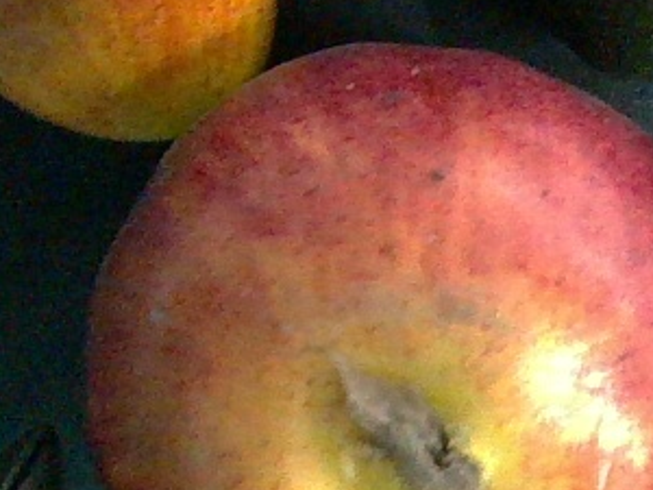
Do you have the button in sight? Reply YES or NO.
NO
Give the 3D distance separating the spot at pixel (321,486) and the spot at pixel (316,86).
3.8 centimeters
